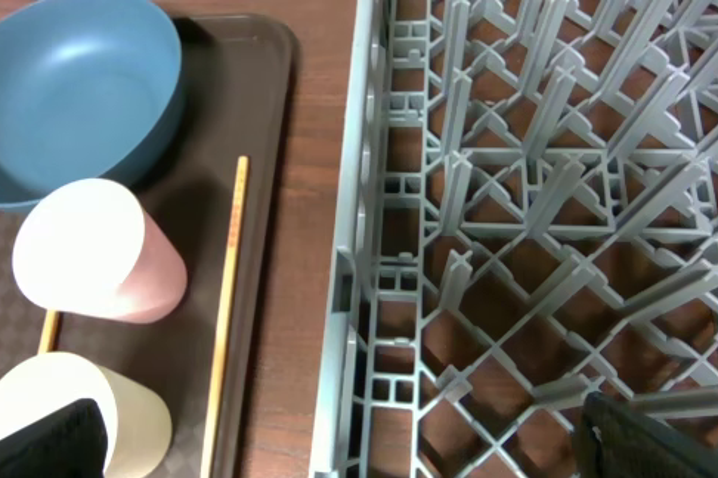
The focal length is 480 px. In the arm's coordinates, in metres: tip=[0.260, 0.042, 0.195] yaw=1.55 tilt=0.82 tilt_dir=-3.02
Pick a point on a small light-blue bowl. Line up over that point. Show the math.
Small light-blue bowl: pixel (55, 112)
Where the gripper would land: (383, 448)
Gap right in the image ~ -0.265 m
Gap up in the image ~ 0.262 m
Image right, in the arm's axes = (cos(yaw), sin(yaw)) = (cos(1.55), sin(1.55)) = (0.021, 1.000)
Image up, in the arm's axes = (-sin(yaw), cos(yaw)) = (-1.000, 0.021)
Move = gap right * image right + gap up * image up = -0.265 * (0.021, 1.000) + 0.262 * (-1.000, 0.021) = (-0.268, -0.259) m
New position = tip + move = (0.260, 0.042) + (-0.268, -0.259) = (-0.008, -0.217) m
Length of the move = sqrt((-0.268)**2 + (-0.259)**2) = 0.373 m
Lined up already (within 0.02 m)? 0.373 >= 0.02, so no
